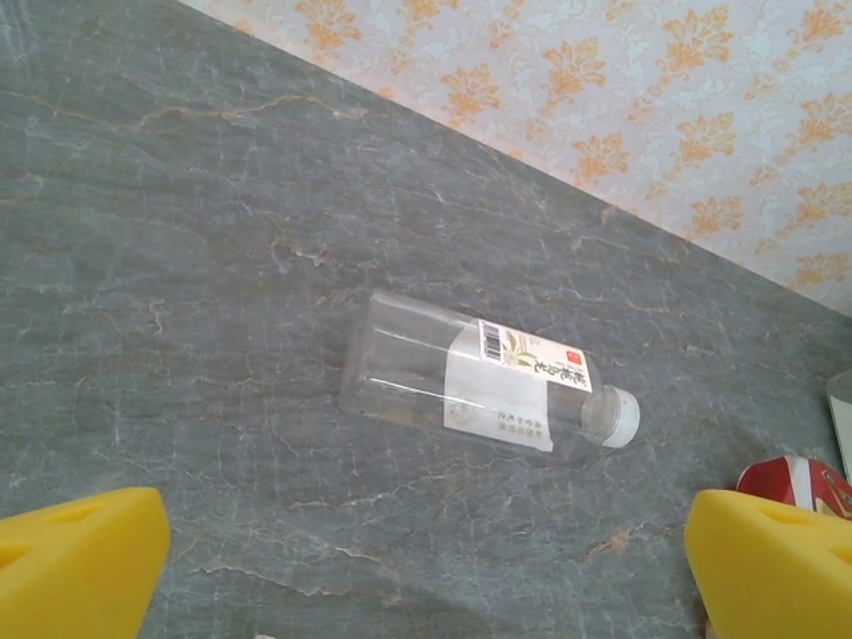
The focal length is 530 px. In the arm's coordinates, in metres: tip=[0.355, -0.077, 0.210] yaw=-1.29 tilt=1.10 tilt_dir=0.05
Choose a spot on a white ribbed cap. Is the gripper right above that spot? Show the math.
White ribbed cap: pixel (629, 416)
Spot straight below the gripper: (259, 614)
Error right in the image ≈ 0.209 m
Error up in the image ≈ 0.117 m
Image right, in the arm's axes = (cos(yaw), sin(yaw)) = (cos(-1.29), sin(-1.29)) = (0.277, -0.961)
Image up, in the arm's axes = (-sin(yaw), cos(yaw)) = (0.961, 0.277)
Move = error right × image right + error up × image up = 0.209 × (0.277, -0.961) + 0.117 × (0.961, 0.277) = (0.170, -0.168) m
New position = tip + move = (0.355, -0.077) + (0.170, -0.168) = (0.525, -0.245) m
Length of the move = √(0.170² + (-0.168)²) = 0.239 m
Lined up (within 0.02 m)? 0.239 ≥ 0.02, so no
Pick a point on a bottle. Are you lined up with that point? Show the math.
Bottle: pixel (430, 366)
Spot straight below the gripper: (259, 614)
Error right in the image ≈ 0.067 m
Error up in the image ≈ 0.122 m
Image right, in the arm's axes = (cos(yaw), sin(yaw)) = (cos(-1.29), sin(-1.29)) = (0.277, -0.961)
Image up, in the arm's axes = (-sin(yaw), cos(yaw)) = (0.961, 0.277)
Move = error right × image right + error up × image up = 0.067 × (0.277, -0.961) + 0.122 × (0.961, 0.277) = (0.136, -0.031) m
New position = tip + move = (0.355, -0.077) + (0.136, -0.031) = (0.491, -0.108) m
Length of the move = √(0.136² + (-0.031)²) = 0.139 m
Lined up (within 0.02 m)? 0.139 ≥ 0.02, so no
